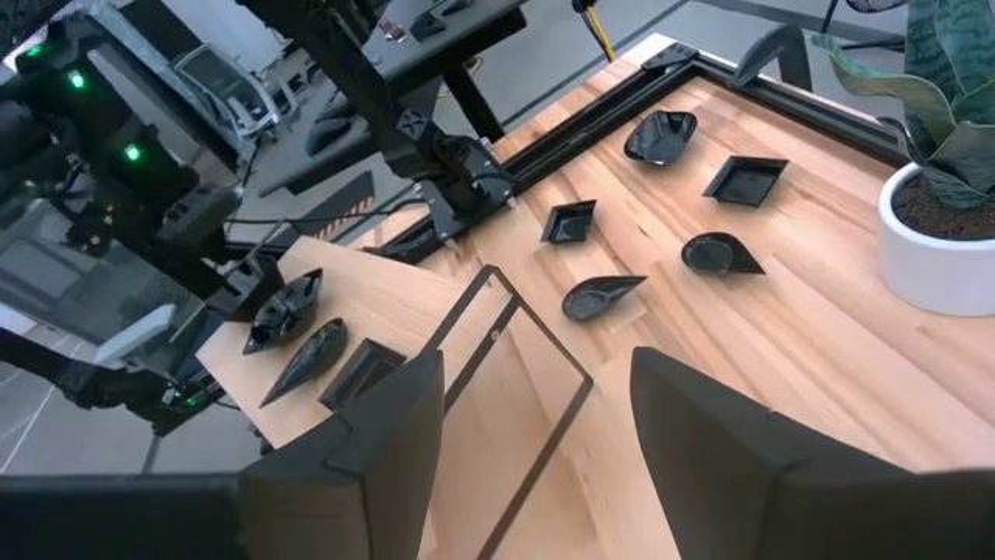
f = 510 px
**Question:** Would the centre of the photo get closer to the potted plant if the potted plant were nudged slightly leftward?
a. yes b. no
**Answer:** a

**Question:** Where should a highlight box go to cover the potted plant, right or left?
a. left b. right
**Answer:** b

